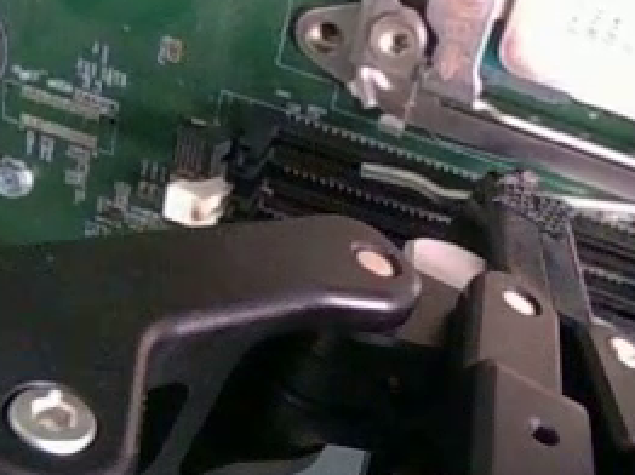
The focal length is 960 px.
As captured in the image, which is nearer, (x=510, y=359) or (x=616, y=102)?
(x=510, y=359)

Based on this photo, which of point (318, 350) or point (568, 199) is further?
point (568, 199)

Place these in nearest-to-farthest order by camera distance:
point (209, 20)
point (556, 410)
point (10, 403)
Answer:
1. point (10, 403)
2. point (556, 410)
3. point (209, 20)

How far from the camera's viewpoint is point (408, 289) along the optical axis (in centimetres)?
10.9

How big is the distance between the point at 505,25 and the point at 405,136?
28mm

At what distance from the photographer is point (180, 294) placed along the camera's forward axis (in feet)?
0.304

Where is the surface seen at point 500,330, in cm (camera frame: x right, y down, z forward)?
(2.1, 1.1, 10.7)

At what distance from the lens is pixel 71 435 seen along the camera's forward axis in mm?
73

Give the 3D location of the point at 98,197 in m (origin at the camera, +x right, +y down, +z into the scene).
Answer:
(-0.041, -0.007, 0.190)

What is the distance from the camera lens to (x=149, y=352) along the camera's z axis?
0.085 m

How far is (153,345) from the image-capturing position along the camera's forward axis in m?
0.086

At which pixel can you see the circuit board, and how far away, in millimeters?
(129, 32), 171 millimeters

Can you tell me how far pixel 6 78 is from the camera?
0.600 feet

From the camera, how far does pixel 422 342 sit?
109 millimetres

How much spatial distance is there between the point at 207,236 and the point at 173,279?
0.033 ft

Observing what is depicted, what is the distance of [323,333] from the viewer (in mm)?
104
